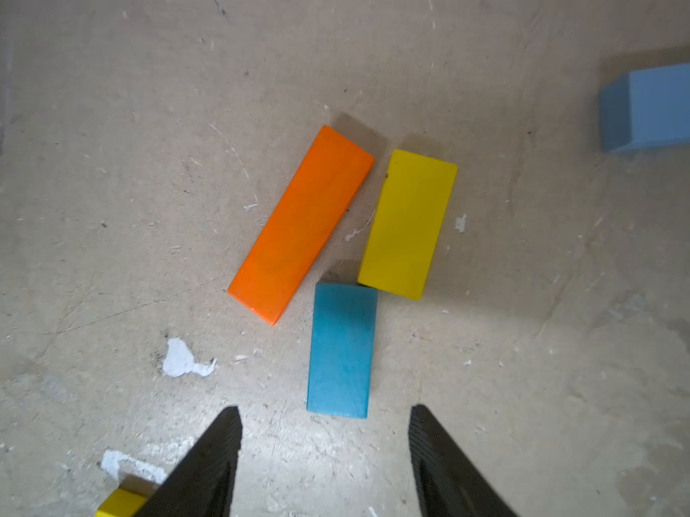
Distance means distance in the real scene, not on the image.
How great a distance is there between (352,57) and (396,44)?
0.02 m

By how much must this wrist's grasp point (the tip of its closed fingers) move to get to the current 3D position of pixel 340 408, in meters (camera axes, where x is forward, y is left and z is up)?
(0.047, -0.005, -0.017)

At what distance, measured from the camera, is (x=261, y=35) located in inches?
5.79

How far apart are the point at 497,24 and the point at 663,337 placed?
0.531ft

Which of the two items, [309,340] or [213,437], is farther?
[309,340]

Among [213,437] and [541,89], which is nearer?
[213,437]

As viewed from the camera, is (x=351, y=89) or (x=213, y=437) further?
(x=351, y=89)

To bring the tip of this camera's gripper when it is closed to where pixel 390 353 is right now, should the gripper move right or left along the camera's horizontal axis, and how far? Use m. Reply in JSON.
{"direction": "right", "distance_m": 0.031}

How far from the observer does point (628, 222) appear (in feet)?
0.50

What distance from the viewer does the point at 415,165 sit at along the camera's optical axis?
0.14m

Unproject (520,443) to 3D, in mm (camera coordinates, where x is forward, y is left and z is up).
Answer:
(157, -88, -88)

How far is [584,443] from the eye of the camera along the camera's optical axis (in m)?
0.16

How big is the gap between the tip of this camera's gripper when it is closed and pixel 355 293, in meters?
0.06

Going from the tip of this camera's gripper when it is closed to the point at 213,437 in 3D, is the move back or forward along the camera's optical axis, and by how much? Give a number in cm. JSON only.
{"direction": "back", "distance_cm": 1.8}

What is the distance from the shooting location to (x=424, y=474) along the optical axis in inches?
3.34

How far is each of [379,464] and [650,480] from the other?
0.13 meters

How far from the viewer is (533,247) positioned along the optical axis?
152 millimetres

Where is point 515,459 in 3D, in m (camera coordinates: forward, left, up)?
(0.157, -0.086, -0.096)

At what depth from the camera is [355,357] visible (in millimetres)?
141

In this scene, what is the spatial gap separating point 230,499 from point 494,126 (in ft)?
0.58

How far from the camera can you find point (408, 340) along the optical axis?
155 mm

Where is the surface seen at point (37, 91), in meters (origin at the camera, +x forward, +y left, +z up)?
(0.149, 0.173, 0.087)

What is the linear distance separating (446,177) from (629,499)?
17.6cm

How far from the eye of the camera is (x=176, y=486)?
61 mm

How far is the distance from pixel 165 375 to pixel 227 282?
0.06 metres
